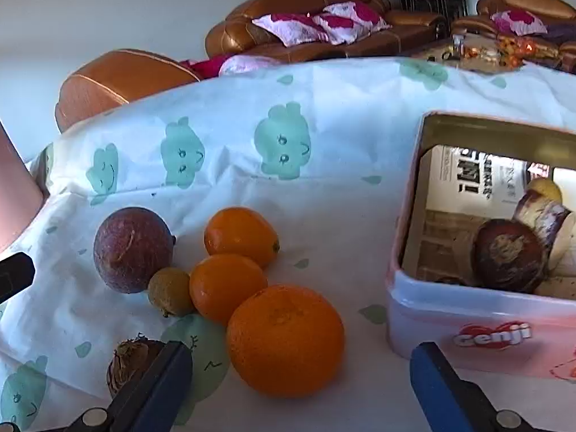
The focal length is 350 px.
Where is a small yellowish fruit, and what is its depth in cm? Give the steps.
Pixel: (171, 292)
Opposite edges: (166, 267), (173, 316)
Size in pixels = √((173 − 166)² + (316 − 267)²) = 49 px
True size ≈ 2.5 cm
Depth = focal length × true size ÷ size in pixels = 350 × 2.5 ÷ 49 = 17.9 cm
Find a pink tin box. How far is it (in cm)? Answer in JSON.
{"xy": [563, 334], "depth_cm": 9.7}
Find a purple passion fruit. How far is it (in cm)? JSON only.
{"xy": [133, 250], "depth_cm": 16.9}
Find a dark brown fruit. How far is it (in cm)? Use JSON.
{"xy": [134, 363], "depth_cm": 13.5}
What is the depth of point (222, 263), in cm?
16.1
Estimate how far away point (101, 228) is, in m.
0.18
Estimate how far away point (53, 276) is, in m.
0.22
